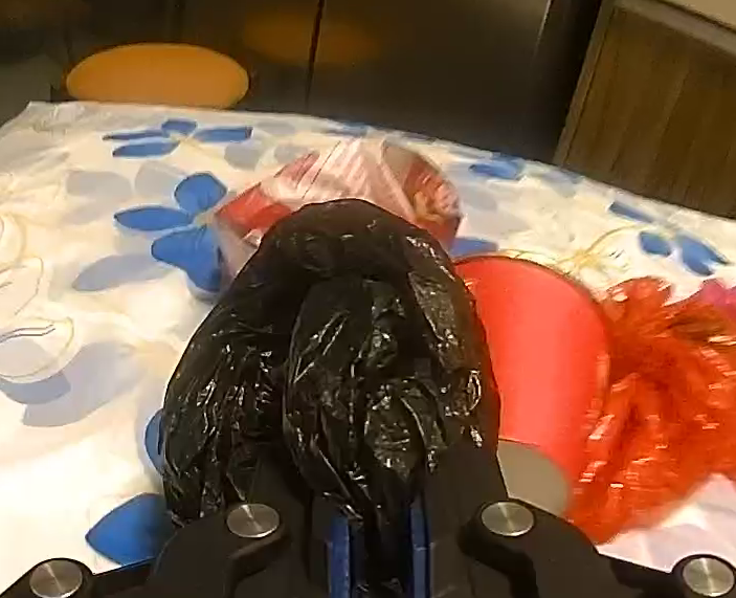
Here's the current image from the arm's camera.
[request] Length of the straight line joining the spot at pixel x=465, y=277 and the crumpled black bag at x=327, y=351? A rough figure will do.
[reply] 120 mm.
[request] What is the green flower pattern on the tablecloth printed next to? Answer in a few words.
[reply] No green flowers; they're blue
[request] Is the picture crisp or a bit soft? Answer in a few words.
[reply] A bit soft and grainy
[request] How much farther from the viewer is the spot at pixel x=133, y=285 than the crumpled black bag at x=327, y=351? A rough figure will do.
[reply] 149 mm.
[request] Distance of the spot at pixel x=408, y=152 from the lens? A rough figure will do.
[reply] 285 mm.
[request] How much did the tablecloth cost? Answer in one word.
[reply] Unknown
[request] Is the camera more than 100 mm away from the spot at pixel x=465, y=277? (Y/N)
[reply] Y.
